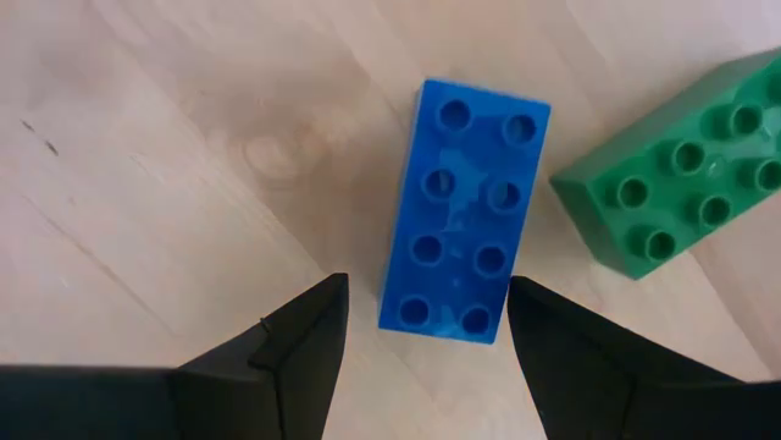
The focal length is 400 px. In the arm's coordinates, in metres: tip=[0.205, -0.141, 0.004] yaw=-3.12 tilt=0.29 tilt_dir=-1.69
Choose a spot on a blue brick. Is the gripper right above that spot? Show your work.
Blue brick: pixel (464, 210)
Where the gripper would land: (430, 292)
Offset right in the picture ≈ 0.006 m
Offset up in the picture ≈ 0.023 m
Picture right, in the arm's axes = (cos(yaw), sin(yaw)) = (cos(-3.12), sin(-3.12)) = (-1.000, -0.022)
Picture up, in the arm's axes = (-sin(yaw), cos(yaw)) = (0.022, -1.000)
Move = offset right × picture right + offset up × picture up = 0.006 × (-1.000, -0.022) + 0.023 × (0.022, -1.000) = (-0.005, -0.023) m
Target = tip + move = (0.205, -0.141) + (-0.005, -0.023) = (0.200, -0.164) m
Distance to move = √((-0.005)² + (-0.023)²) = 0.024 m
Lined up (within 0.02 m)? 0.024 ≥ 0.02, so no
